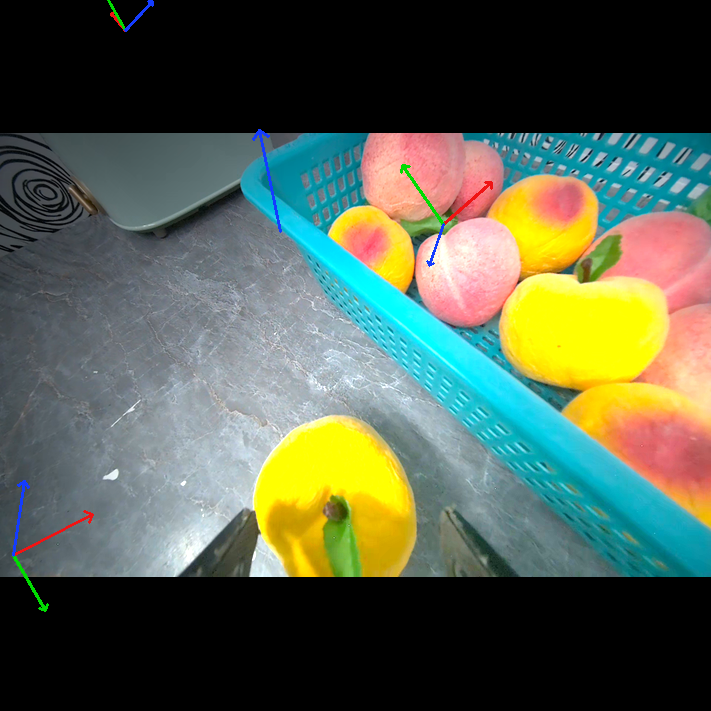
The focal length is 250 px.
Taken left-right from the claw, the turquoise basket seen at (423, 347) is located 2.7cm to the right.
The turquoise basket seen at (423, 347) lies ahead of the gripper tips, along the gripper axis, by 2.1cm.
